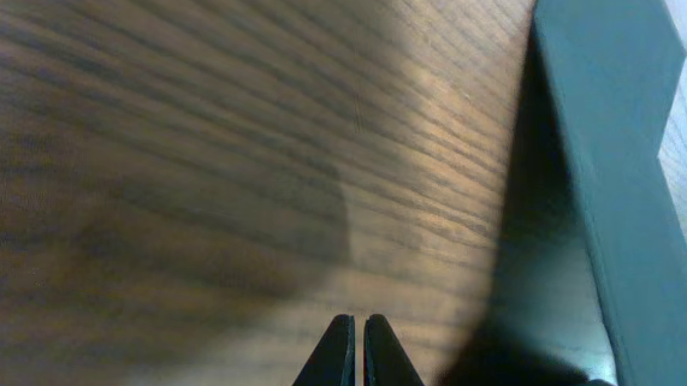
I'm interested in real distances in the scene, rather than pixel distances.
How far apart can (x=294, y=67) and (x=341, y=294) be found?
2.56 inches

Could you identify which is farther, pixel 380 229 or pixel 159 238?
pixel 380 229

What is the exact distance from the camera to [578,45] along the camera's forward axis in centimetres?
17.2

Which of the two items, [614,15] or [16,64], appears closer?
[16,64]

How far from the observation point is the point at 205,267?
0.297 ft

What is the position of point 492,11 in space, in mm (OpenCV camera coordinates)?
(53, -65, 137)

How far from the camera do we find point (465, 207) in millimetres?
147

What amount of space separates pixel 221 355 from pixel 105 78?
0.07 m

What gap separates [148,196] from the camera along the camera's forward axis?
3.19 inches

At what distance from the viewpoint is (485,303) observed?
0.17 meters

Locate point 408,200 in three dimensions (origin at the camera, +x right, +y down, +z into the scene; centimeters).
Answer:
(2.1, 0.2, 12.7)

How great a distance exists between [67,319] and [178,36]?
0.06m

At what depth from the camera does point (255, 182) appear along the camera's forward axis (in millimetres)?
95

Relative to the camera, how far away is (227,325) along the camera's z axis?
96 millimetres

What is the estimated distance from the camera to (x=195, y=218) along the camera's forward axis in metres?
0.09

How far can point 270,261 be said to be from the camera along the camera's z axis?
0.329 ft

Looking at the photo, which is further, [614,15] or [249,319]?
[614,15]

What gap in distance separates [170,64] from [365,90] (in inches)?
2.00

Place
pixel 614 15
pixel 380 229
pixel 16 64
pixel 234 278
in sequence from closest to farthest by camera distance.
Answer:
pixel 16 64 < pixel 234 278 < pixel 380 229 < pixel 614 15

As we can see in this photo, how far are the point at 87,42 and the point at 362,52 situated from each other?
64 mm

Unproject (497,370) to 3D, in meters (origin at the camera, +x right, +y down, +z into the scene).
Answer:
(0.074, 0.086, 0.184)

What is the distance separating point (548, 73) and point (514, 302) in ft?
0.34

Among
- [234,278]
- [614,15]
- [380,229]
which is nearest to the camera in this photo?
[234,278]
